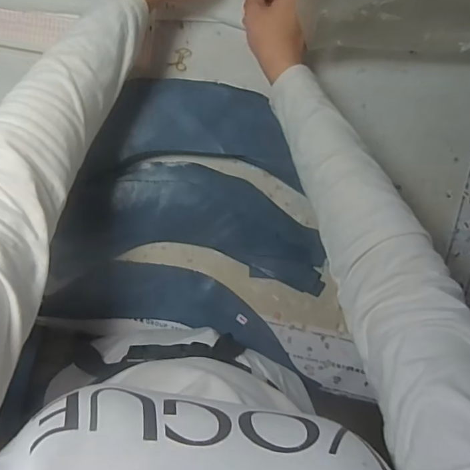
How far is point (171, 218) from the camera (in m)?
0.487
